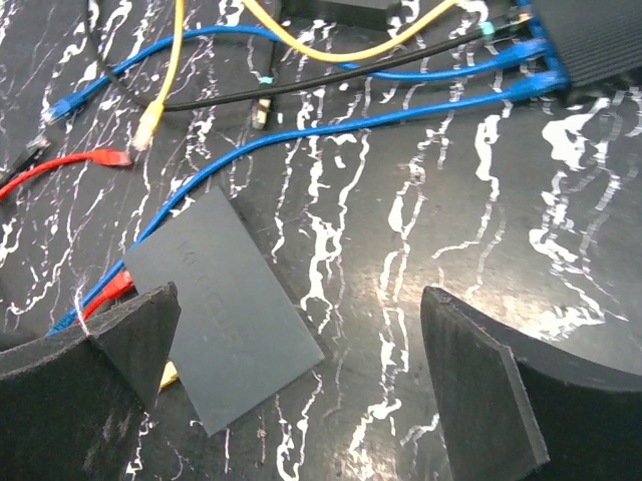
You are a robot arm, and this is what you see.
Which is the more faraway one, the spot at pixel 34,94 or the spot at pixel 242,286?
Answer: spot at pixel 34,94
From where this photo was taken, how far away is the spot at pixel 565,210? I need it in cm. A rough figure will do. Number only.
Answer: 30
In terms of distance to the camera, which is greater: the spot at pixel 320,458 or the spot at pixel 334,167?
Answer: spot at pixel 334,167
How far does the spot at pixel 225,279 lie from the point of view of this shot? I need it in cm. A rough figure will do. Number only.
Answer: 32
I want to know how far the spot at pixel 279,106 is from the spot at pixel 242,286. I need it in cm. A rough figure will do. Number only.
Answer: 16
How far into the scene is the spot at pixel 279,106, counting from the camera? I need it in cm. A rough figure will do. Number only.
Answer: 38
